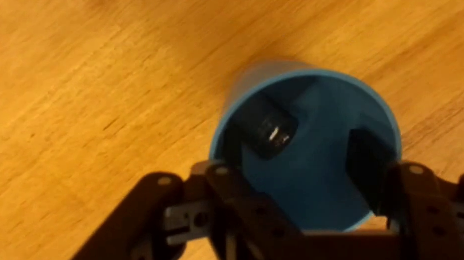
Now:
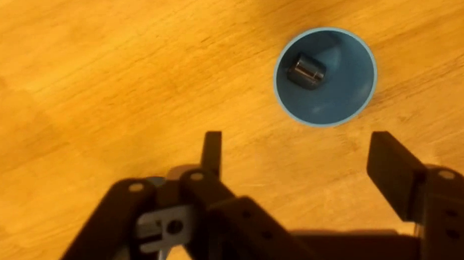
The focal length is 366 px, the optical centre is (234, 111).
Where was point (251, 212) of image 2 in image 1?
on the gripper
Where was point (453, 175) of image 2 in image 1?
on the gripper
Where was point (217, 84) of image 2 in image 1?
hidden
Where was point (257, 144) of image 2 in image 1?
hidden
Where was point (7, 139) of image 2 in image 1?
out of view
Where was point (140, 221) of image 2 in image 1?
on the gripper
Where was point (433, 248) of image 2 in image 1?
on the gripper
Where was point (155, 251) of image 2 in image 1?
on the gripper
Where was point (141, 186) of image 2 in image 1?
on the gripper
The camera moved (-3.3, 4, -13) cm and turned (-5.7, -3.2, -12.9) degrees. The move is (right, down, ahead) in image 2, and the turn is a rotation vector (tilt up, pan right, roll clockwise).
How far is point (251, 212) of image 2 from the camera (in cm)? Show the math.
In image 1: it moves with the camera, so can't triangulate
Estimated depth ~ 9.4 cm
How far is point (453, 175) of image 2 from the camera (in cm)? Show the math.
In image 1: it moves with the camera, so can't triangulate
Estimated depth ~ 12.2 cm
